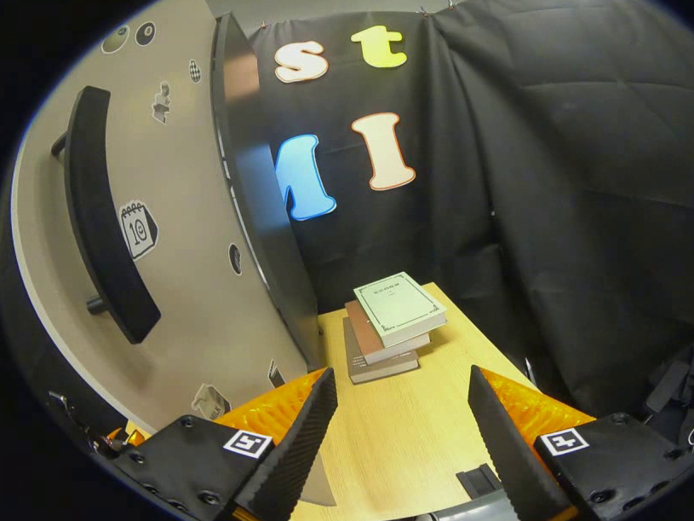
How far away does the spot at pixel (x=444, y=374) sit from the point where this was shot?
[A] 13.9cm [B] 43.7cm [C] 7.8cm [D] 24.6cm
[B]

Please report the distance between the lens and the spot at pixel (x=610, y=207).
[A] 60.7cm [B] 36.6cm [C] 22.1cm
[B]

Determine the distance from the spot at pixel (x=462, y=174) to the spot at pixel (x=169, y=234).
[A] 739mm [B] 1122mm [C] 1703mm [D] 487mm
[A]

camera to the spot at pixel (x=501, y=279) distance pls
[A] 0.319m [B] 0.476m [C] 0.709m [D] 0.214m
[C]

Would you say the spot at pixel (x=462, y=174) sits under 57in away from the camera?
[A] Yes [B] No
[A]

